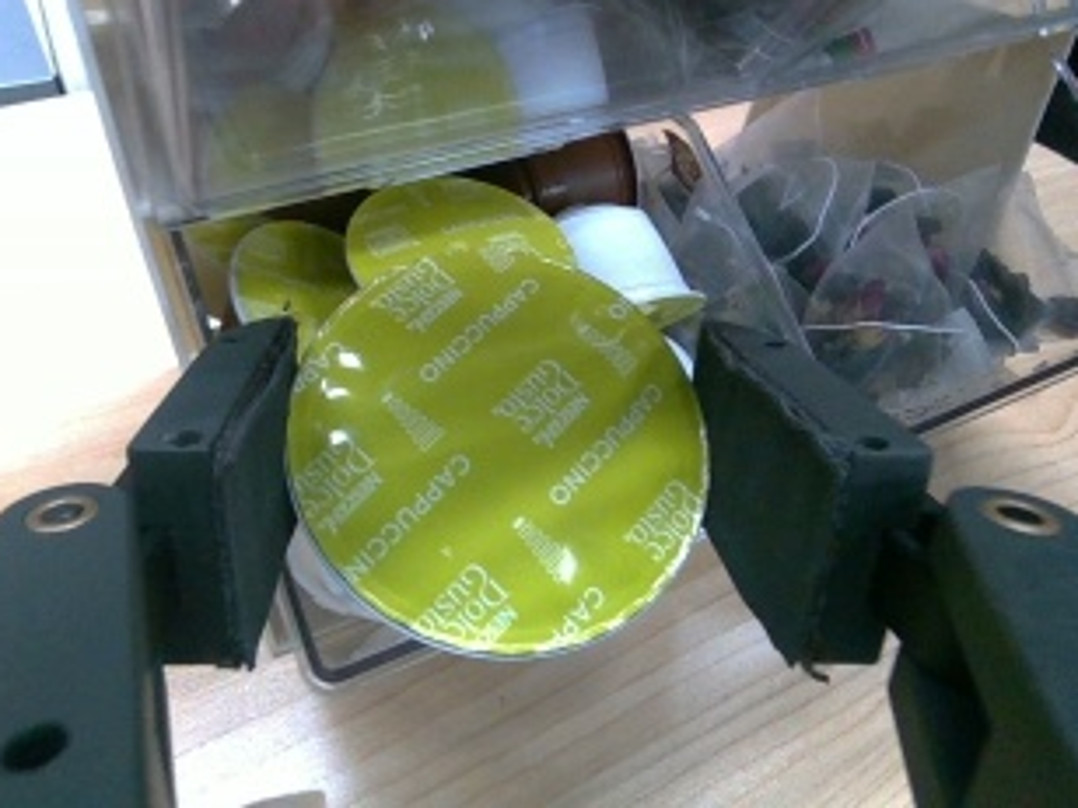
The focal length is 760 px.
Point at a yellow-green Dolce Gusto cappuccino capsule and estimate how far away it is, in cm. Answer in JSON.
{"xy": [491, 449], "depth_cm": 8.5}
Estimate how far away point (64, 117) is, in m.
0.405
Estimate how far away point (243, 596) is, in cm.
7.7
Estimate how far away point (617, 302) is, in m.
0.093
